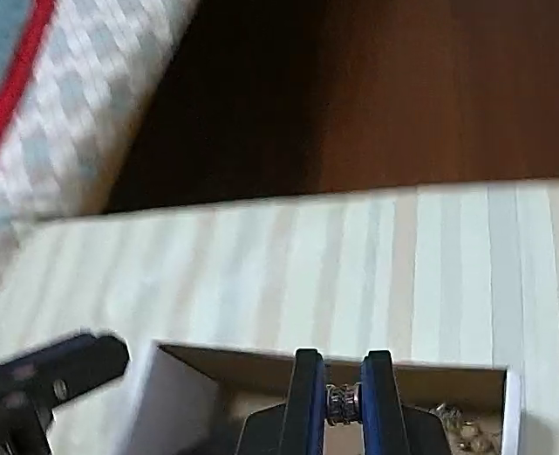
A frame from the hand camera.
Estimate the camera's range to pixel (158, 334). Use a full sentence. Pixel (158, 334) sits 361 mm from the camera.
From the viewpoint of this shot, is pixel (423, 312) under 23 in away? yep
